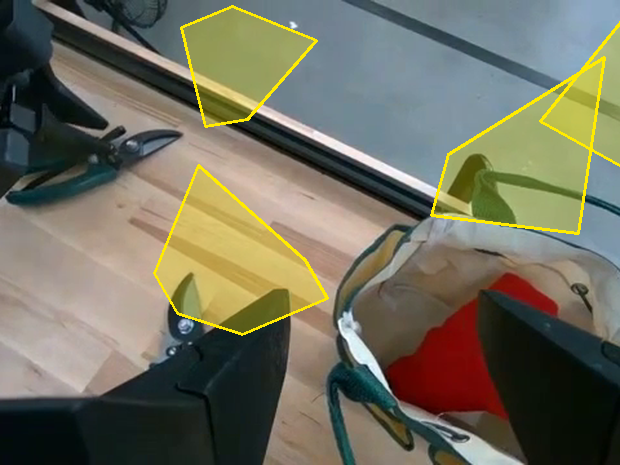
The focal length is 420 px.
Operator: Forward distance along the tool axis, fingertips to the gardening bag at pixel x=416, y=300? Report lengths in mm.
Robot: 226 millimetres.
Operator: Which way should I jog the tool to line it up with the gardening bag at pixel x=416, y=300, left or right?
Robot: Right.
